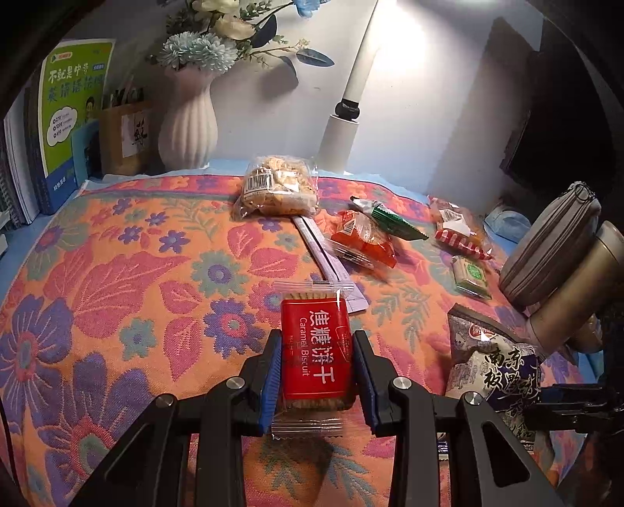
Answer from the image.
Prompt: How far is the floral cloth at pixel (117, 273) to the lamp at pixel (351, 105)? Report lengths in cm.
Response: About 35.6 cm apart.

Prompt: How far is the red caramel biscuit packet at pixel (312, 312) to the thin sachet at pixel (324, 261)? Report lengths in cm.
Response: About 9.8 cm apart.

Prompt: How far is the red-striped bag at pixel (460, 230) to the small green-white packet at pixel (472, 275)? Report lengths in cm.
Response: About 7.0 cm apart.

Prompt: How far is the spot at (426, 275) to the green packet at pixel (390, 217)? Report lengths in cm.
Response: About 7.9 cm apart.

Prompt: How far is the vase at pixel (189, 129) to the spot at (426, 392)? Report lengths in cm.
Response: About 36.1 cm apart.

Prompt: How far is the spot at (483, 351) to the orange packet at pixel (361, 238)? Report lengths in cm.
Response: About 13.8 cm apart.

Prompt: Give me the range from the camera to the orange packet at pixel (361, 238). Report lengths in cm.
Response: It's roughly 20.7 cm from the lens.

